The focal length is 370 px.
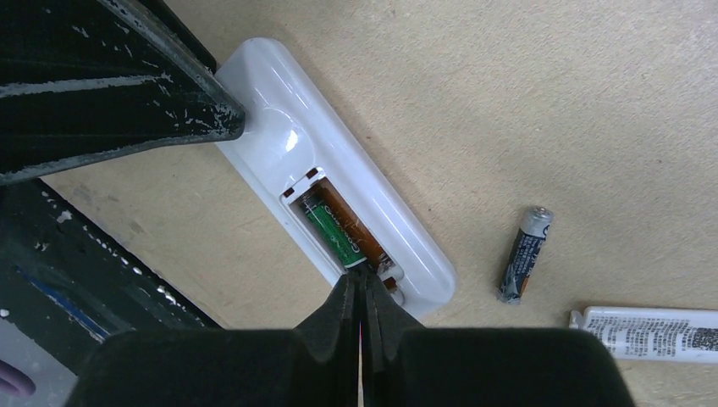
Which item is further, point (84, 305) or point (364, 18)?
point (84, 305)

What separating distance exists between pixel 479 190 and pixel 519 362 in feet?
0.411

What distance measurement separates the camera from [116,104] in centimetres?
10.0

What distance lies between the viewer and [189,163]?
182 millimetres

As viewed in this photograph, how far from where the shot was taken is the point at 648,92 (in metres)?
0.126

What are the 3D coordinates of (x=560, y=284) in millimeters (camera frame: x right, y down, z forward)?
(83, 32, 155)

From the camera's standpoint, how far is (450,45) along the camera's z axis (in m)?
0.137

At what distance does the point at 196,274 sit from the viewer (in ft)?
0.669

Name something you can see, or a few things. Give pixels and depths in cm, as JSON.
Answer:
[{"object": "narrow white labelled strip", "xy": [651, 333], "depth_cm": 14.8}, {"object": "dark battery", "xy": [526, 253], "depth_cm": 14.6}, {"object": "white remote control", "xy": [280, 128], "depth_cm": 14.2}]

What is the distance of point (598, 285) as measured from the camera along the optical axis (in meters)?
0.152

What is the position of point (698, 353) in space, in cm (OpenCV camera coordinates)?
(13.4, 5.8, 14.7)

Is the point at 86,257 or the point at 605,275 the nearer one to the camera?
the point at 605,275

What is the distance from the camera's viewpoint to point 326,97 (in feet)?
0.505

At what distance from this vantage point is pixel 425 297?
15.1 centimetres

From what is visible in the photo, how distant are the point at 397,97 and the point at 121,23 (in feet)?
0.306

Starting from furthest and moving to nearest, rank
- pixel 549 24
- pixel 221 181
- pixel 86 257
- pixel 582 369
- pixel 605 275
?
pixel 86 257
pixel 221 181
pixel 605 275
pixel 549 24
pixel 582 369

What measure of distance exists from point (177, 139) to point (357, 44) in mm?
76

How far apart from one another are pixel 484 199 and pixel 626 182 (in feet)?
0.169
